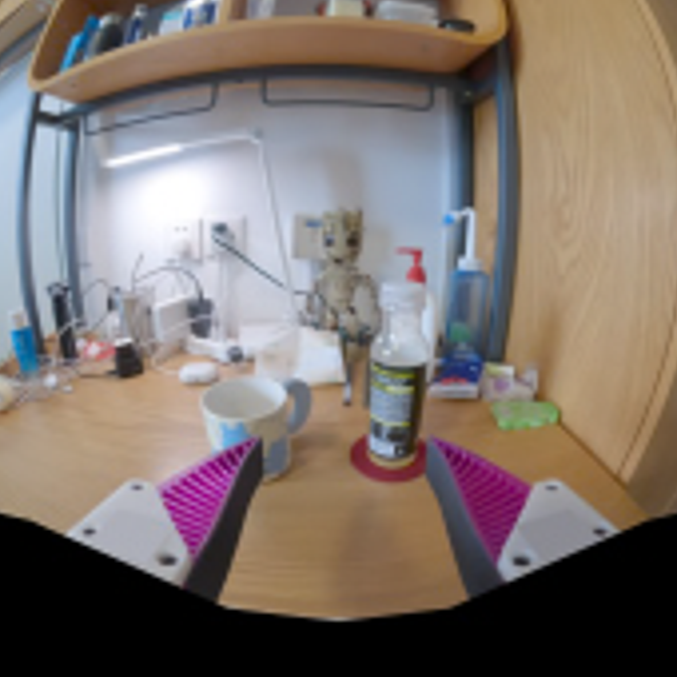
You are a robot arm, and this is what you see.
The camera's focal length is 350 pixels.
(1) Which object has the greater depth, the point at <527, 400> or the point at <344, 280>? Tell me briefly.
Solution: The point at <344, 280>, it's more distant.
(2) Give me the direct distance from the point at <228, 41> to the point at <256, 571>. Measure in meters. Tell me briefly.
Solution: My estimate is 0.624 m.
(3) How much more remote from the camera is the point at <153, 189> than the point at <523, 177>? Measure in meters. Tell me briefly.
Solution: The point at <153, 189> is farther by 0.168 m.
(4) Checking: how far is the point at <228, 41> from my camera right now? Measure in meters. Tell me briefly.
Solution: Roughly 0.341 m.
